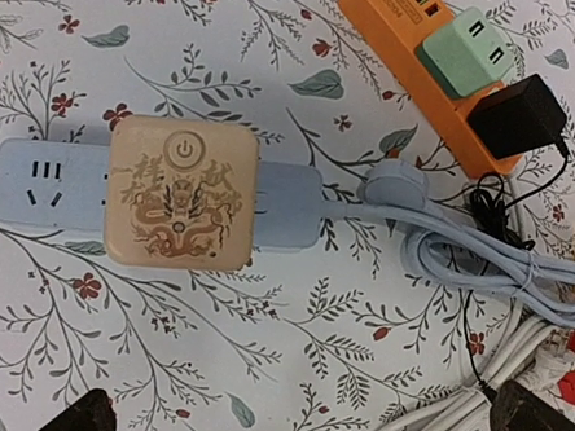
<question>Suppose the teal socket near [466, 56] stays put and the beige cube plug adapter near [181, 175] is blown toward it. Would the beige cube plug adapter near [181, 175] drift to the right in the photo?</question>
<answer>yes</answer>
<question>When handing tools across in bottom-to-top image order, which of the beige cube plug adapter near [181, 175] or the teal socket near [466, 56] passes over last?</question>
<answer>the teal socket</answer>
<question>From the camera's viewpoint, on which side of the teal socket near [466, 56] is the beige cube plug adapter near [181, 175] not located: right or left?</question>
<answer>right</answer>
